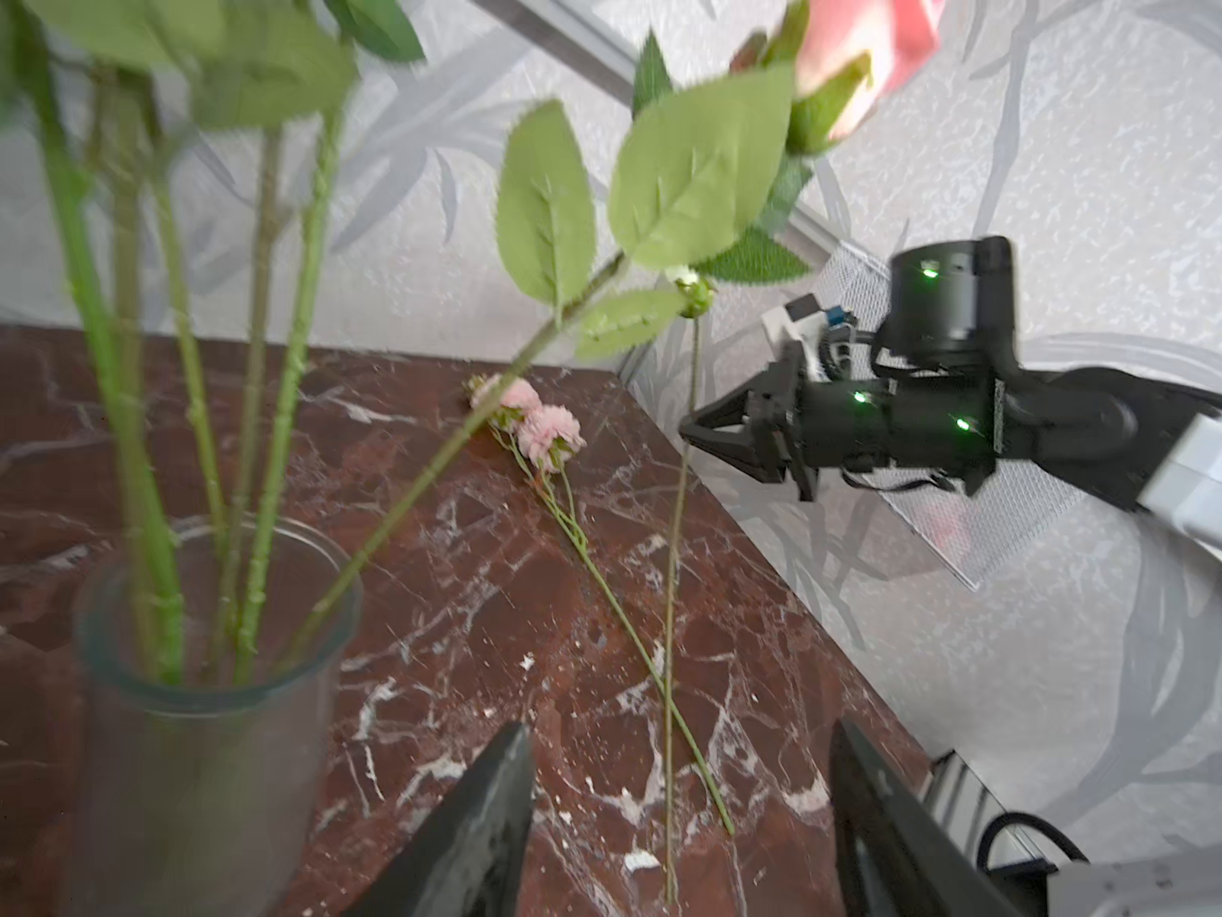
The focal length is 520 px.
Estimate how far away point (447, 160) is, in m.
0.549
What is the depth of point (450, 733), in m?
0.357
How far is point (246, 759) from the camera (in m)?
0.163
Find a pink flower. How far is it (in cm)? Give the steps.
Position in the image: (547, 434)
Opposite edges: (526, 456), (572, 413)
Size in the image = √((572 - 526)² + (456 - 413)²) = 63 px
Real size ≈ 7.0 cm
Depth = focal length × real size / size in the image = 520 × 7.0 / 63 = 57.8 cm
